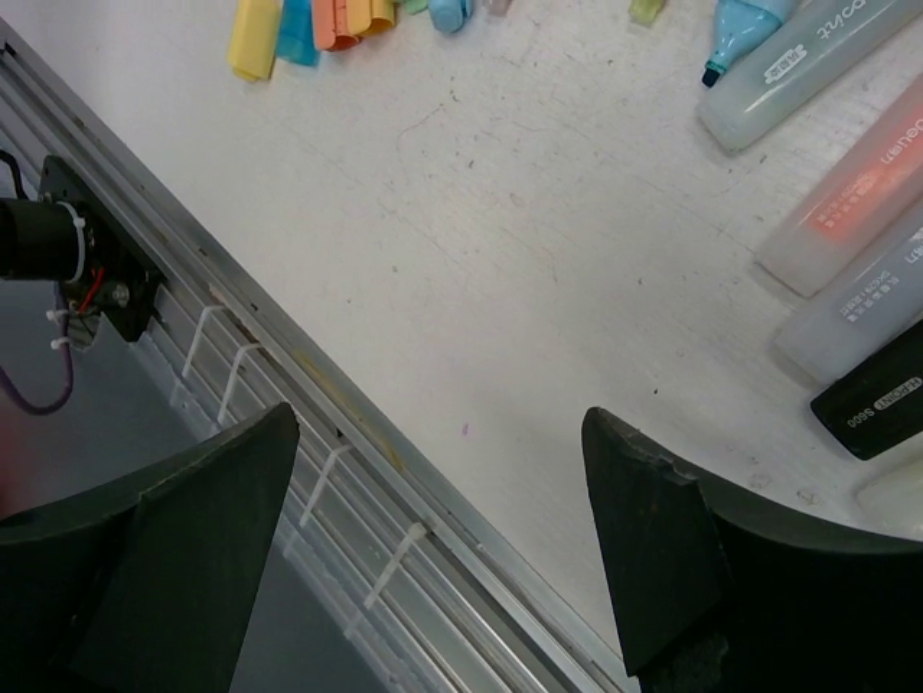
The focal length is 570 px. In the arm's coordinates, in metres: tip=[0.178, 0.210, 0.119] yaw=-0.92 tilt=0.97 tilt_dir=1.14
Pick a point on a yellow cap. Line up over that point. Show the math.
Yellow cap: at (251, 51)
Where the gripper would land: (591, 380)
Offset right in the image ~ -0.193 m
Offset up in the image ~ 0.173 m
Image right, in the arm's axes = (cos(yaw), sin(yaw)) = (cos(-0.92), sin(-0.92)) = (0.606, -0.796)
Image up, in the arm's axes = (-sin(yaw), cos(yaw)) = (0.796, 0.606)
Move = offset right * image right + offset up * image up = -0.193 * (0.606, -0.796) + 0.173 * (0.796, 0.606) = (0.021, 0.258) m
Goal = tip + move = (0.178, 0.210) + (0.021, 0.258) = (0.199, 0.468) m
Length of the move = sqrt(0.021**2 + 0.258**2) = 0.259 m
Lined up before moving (within 0.02 m)? 0.259 >= 0.02, so no
